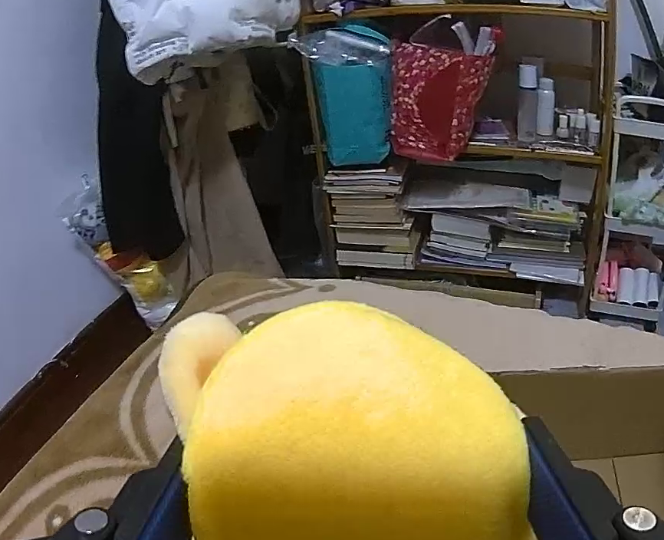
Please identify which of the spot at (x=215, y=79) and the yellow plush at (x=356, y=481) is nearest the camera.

yellow plush at (x=356, y=481)

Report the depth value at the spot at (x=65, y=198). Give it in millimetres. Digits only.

1100

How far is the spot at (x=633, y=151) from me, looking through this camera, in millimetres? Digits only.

983

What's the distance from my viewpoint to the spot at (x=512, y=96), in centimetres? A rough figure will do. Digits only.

103

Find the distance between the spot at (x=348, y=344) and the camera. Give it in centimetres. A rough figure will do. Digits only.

10

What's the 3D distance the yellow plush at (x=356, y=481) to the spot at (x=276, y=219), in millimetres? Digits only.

1238

